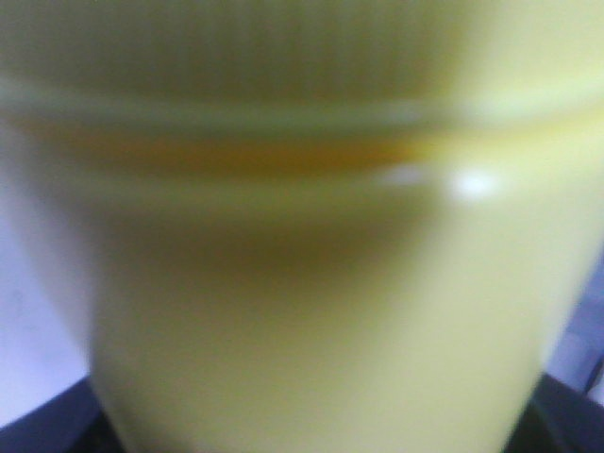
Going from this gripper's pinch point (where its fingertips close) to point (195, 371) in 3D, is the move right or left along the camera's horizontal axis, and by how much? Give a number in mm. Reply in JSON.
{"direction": "left", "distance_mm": 22}

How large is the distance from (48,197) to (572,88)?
0.237 meters

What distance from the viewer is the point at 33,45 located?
149 mm

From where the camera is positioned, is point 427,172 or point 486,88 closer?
point 427,172

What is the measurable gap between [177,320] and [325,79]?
0.343ft

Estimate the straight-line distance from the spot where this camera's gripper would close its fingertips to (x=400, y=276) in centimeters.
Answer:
2.8

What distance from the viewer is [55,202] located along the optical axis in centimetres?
14.7

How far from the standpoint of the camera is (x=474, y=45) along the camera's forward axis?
0.230m

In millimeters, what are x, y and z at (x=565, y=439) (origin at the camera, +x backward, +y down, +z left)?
(-60, 29, -34)

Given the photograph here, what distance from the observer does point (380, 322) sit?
0.101 meters

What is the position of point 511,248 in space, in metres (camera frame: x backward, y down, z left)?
(-0.173, 0.012, -0.078)

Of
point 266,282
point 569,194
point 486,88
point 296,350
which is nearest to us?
point 296,350

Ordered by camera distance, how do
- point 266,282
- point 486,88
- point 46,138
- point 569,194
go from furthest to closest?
point 486,88 → point 569,194 → point 46,138 → point 266,282

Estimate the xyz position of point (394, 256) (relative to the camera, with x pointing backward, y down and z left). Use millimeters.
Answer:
(-123, 11, -25)

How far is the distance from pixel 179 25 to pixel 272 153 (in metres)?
0.052

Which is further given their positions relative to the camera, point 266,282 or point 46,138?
point 46,138

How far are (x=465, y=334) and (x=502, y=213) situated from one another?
90mm

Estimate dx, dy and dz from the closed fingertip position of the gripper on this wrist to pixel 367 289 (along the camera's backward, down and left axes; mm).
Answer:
(8, -15, -13)

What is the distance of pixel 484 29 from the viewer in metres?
0.234

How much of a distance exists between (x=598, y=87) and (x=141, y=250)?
199mm

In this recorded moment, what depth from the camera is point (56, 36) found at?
14.9cm

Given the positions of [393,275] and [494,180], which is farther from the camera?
[494,180]

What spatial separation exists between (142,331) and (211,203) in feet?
0.181

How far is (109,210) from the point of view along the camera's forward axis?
0.449ft

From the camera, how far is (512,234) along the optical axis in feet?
0.604

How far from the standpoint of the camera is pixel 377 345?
0.097 metres

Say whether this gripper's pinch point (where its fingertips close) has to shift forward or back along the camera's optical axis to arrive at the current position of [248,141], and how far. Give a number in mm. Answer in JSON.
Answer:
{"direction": "forward", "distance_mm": 38}
